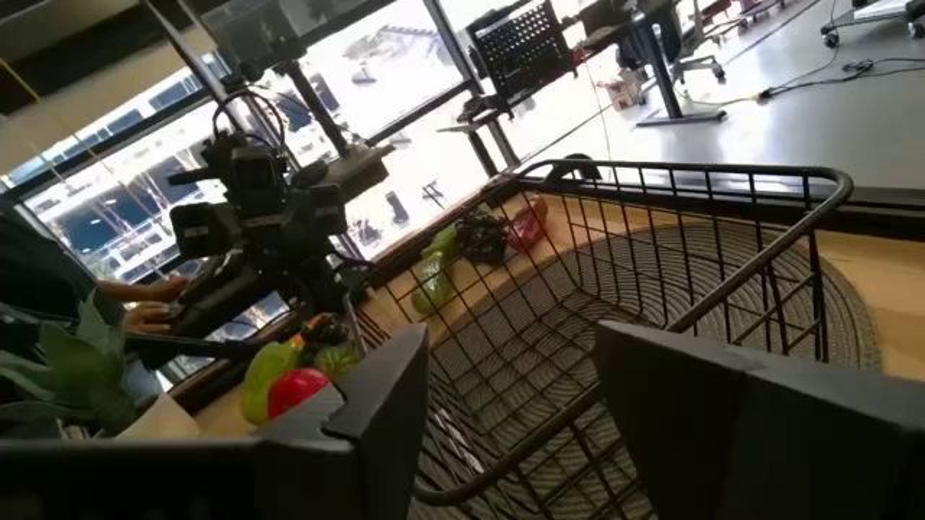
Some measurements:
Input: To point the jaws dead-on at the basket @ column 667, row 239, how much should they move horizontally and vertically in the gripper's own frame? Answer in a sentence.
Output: To line the gripper up with the basket @ column 667, row 239 in its own frame, it should move 0.184 metres right and 0.086 metres down.
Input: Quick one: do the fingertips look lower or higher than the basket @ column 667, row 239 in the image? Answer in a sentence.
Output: In the image, the fingertips appear lower than the basket @ column 667, row 239.
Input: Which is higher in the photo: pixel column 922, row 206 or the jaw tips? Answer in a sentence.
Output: Pixel column 922, row 206 is higher in the photo.
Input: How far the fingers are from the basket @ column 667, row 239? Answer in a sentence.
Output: Measured at the fingertips, my distance to the basket @ column 667, row 239 is 0.399 metres.
